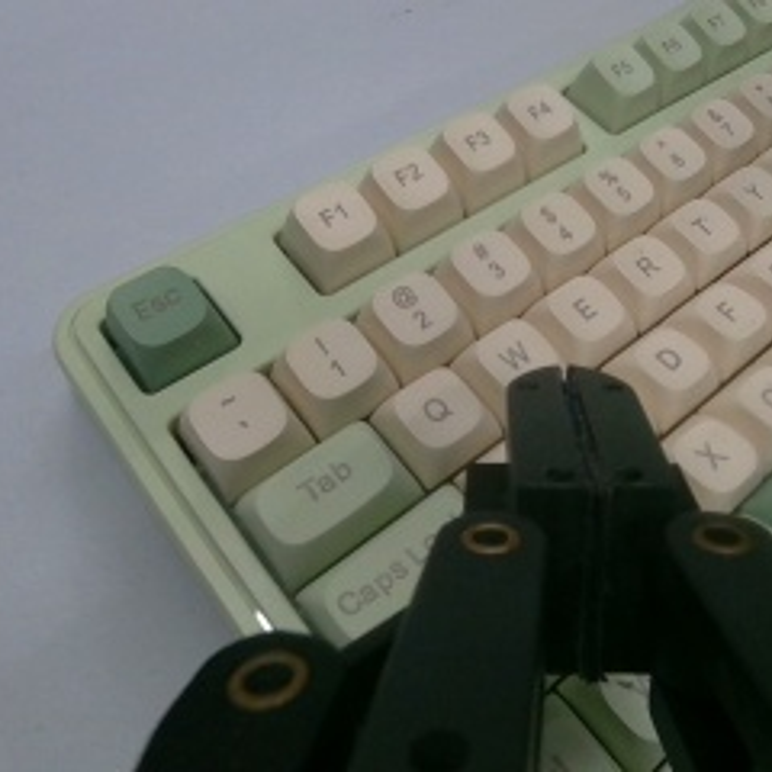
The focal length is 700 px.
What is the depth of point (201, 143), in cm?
20.7
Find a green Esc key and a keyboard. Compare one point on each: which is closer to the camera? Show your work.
Green Esc key: at (168, 329), depth ≈ 12.4 cm
Keyboard: at (657, 223), depth ≈ 15.8 cm
Comparison: 12.4 < 15.8
Closer: green Esc key
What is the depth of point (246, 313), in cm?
13.8
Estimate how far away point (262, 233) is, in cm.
14.8
